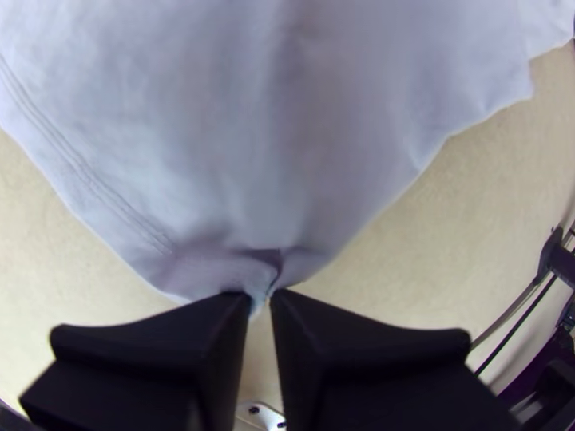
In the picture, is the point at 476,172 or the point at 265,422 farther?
the point at 265,422

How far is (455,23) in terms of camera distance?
8.5 cm

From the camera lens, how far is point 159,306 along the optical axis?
11.2 cm

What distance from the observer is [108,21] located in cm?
6.3

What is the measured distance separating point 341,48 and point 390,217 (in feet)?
0.243

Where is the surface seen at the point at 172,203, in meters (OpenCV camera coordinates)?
(-0.042, -0.005, 0.095)

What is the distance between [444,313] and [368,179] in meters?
0.123

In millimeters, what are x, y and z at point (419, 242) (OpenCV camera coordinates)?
(67, 13, 128)

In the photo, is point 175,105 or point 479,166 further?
point 479,166

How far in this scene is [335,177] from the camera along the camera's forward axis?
10.4 cm

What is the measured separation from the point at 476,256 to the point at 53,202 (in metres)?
0.229

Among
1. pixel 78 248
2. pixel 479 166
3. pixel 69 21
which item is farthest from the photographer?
pixel 479 166

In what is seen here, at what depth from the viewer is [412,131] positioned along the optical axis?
10.4 cm

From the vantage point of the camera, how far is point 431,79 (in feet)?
0.316

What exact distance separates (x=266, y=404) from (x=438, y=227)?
15.7 centimetres

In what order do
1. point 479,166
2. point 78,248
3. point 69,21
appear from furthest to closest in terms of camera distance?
point 479,166, point 78,248, point 69,21

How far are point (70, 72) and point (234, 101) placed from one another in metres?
0.066

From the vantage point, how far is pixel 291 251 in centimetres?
11.1

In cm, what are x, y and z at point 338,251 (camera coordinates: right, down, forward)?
(2.2, 1.6, 11.9)

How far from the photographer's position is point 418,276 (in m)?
0.138

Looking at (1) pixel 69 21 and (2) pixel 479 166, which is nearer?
(1) pixel 69 21

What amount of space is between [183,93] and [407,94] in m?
0.086

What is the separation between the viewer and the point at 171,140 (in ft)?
0.285
